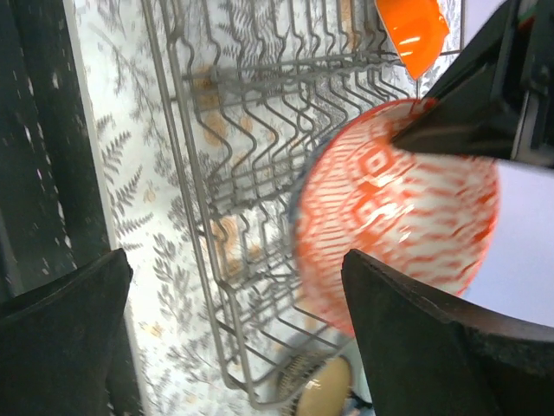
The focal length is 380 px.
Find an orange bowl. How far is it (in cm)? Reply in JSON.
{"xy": [396, 204], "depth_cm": 21.6}
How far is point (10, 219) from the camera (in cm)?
26.0
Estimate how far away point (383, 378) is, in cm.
10.7
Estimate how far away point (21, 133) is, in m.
0.258
